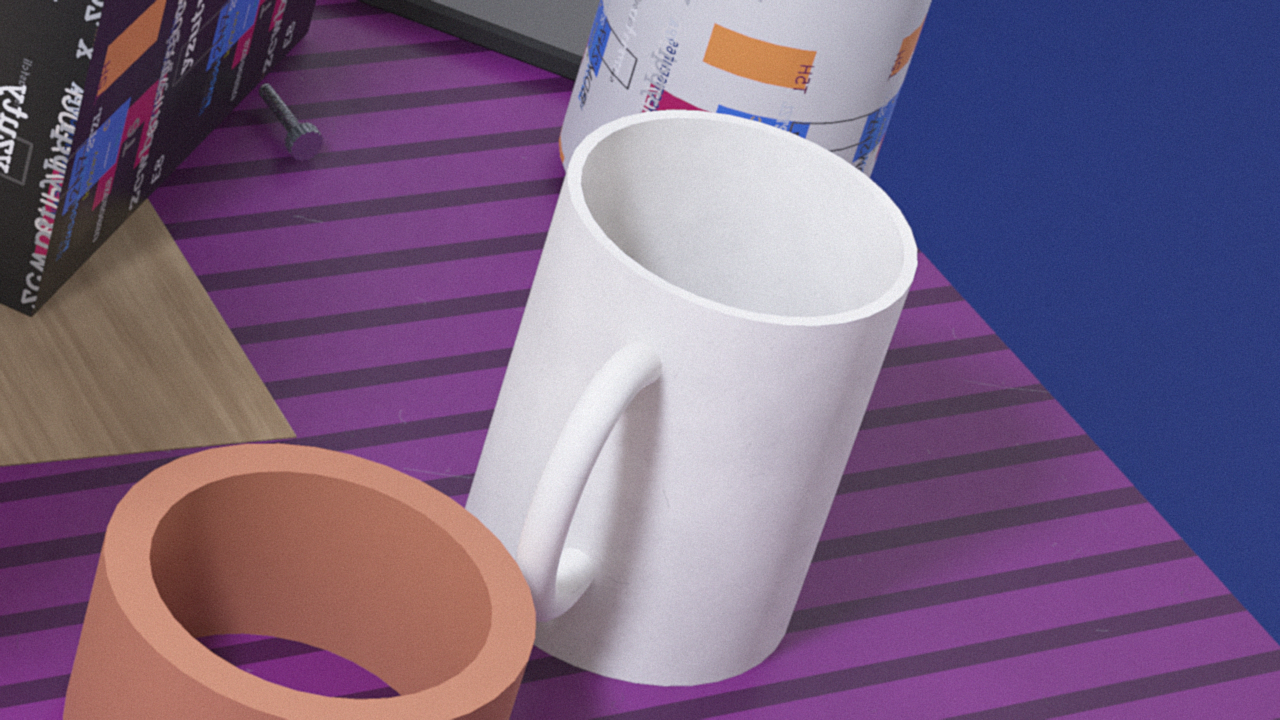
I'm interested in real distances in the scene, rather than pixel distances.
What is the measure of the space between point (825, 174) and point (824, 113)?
0.378 ft

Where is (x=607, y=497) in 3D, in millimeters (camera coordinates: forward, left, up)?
(1045, 7, -31)

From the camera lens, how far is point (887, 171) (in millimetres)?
2947

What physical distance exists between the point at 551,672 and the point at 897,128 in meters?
1.948

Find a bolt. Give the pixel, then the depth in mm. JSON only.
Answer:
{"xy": [298, 134], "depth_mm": 1206}

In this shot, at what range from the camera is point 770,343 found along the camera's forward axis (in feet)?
3.335

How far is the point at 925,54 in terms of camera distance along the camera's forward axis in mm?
3079

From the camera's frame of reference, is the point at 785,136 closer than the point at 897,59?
Yes

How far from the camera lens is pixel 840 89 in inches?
46.72

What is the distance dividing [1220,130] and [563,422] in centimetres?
210.3

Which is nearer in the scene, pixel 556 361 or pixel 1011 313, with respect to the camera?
pixel 556 361

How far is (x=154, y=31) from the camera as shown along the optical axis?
112.1cm

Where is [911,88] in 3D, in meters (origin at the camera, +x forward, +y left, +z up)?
(3.039, -0.180, 0.180)

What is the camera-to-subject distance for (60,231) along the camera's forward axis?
1.116 m

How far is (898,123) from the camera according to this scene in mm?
2998

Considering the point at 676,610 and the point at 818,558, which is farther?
the point at 818,558

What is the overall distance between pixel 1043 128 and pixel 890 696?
1.973m

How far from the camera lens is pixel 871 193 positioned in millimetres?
1068
